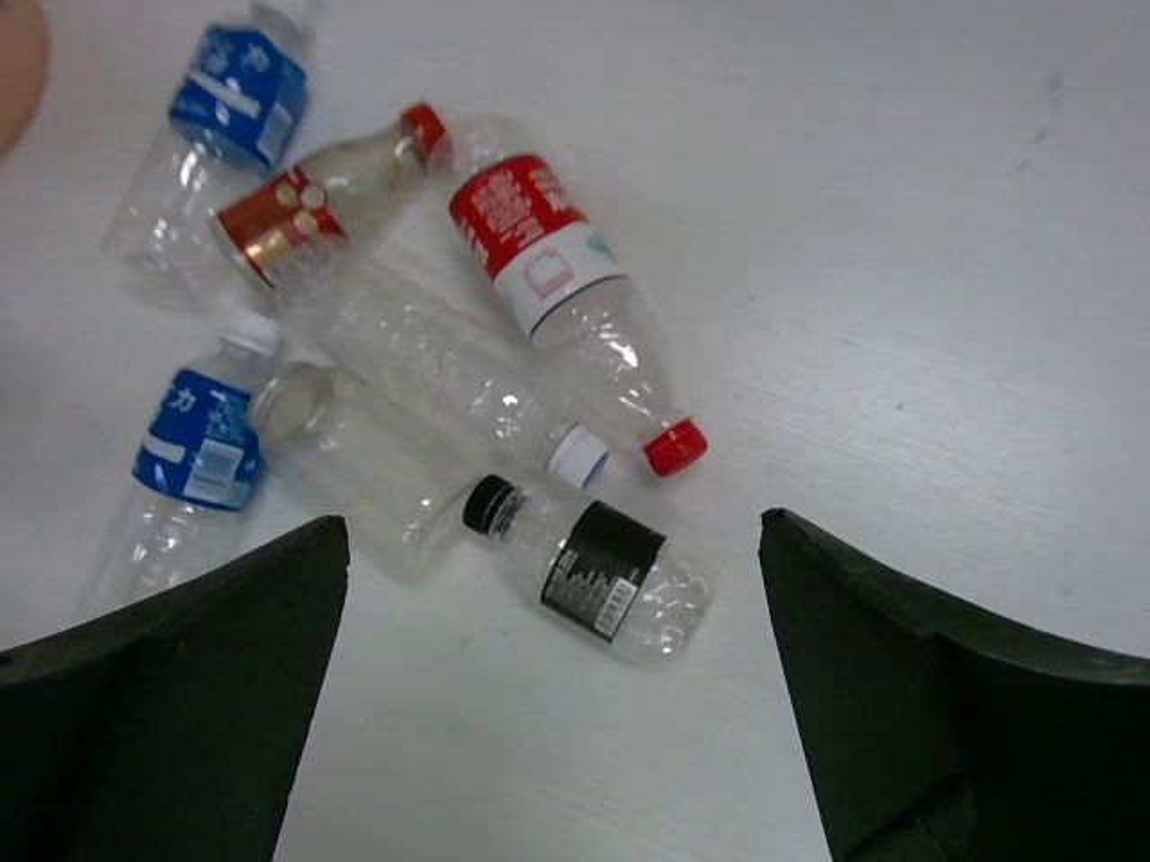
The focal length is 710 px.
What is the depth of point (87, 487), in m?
0.459
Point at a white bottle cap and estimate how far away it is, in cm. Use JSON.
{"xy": [581, 457], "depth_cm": 36.7}
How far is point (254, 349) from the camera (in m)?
0.410
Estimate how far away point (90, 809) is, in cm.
7.1
